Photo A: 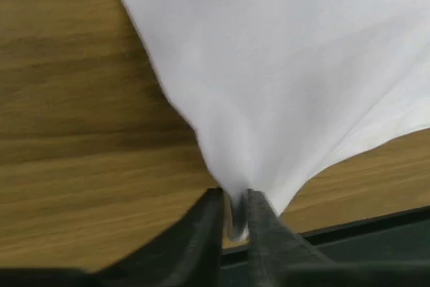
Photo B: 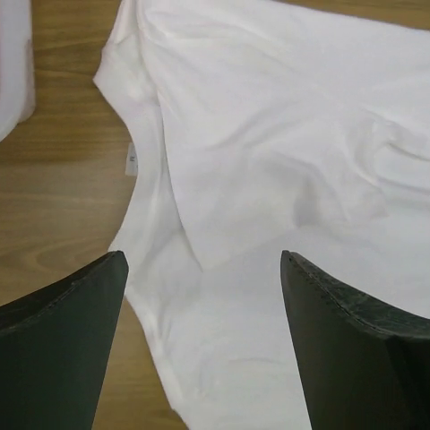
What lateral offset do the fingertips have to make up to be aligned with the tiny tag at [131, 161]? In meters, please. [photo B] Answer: 0.065 m left.
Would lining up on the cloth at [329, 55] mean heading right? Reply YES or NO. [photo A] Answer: YES.
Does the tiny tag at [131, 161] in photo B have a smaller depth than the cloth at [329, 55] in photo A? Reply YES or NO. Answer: NO.
